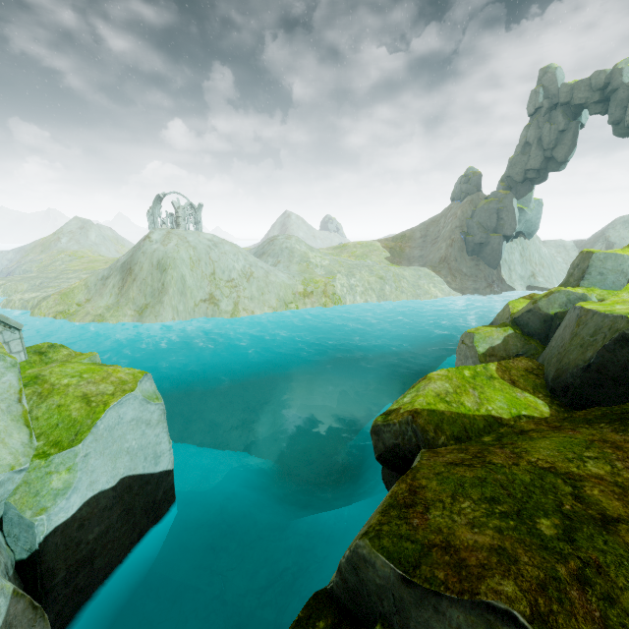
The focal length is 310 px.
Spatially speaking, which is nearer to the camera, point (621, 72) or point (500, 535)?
point (500, 535)

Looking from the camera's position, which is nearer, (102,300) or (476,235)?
(102,300)

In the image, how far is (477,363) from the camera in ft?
43.5

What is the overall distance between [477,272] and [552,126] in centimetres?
2147

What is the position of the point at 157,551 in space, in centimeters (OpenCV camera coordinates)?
(-496, 752, 996)

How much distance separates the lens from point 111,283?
109 feet

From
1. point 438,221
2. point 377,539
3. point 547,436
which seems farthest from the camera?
point 438,221

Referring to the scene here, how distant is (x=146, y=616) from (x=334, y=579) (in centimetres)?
769

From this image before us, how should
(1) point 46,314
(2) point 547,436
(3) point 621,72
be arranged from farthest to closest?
(3) point 621,72
(1) point 46,314
(2) point 547,436

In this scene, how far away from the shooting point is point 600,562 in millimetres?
3309

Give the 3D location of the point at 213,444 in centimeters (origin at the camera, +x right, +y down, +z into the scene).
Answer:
(-766, 991, 2392)

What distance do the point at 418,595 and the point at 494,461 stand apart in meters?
2.69

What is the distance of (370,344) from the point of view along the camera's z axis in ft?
113

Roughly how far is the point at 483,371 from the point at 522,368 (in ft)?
5.61

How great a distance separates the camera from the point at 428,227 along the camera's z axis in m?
57.5

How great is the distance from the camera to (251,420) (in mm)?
25609

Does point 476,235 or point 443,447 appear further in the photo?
point 476,235

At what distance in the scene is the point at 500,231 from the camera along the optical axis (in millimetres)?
46562

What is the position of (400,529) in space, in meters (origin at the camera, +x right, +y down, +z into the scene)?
(1.14, 2.84, 4.15)

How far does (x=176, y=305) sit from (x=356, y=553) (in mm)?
30745

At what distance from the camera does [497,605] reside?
3.04 meters

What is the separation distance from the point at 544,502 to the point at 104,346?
3221 cm

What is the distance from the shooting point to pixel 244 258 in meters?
35.9
